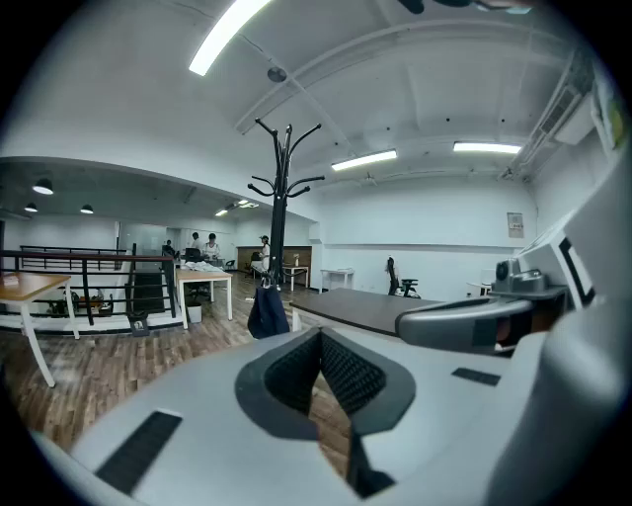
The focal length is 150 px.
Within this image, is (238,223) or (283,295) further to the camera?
(238,223)

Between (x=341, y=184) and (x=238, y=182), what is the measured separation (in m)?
2.386

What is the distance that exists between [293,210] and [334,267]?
1782mm

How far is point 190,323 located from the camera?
1685 mm

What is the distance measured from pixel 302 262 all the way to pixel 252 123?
357.5 centimetres

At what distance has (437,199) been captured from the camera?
253.2 cm

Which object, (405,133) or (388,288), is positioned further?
(388,288)

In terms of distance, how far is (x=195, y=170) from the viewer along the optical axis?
1642mm

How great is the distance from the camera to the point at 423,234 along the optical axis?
2.737 meters

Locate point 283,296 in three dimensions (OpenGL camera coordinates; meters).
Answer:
(-0.829, -1.118, -3.614)

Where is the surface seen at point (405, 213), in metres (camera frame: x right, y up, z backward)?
(1.925, 0.843, -2.918)

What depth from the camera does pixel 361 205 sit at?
343.4 cm

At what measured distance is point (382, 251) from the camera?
3246 millimetres

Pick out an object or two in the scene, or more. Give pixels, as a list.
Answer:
- black railing (68,262)

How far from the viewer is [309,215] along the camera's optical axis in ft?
12.178

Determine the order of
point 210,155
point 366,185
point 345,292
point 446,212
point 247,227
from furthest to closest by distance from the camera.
1. point 247,227
2. point 366,185
3. point 446,212
4. point 210,155
5. point 345,292

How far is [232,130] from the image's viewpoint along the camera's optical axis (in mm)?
1988

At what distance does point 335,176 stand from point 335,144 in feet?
3.107
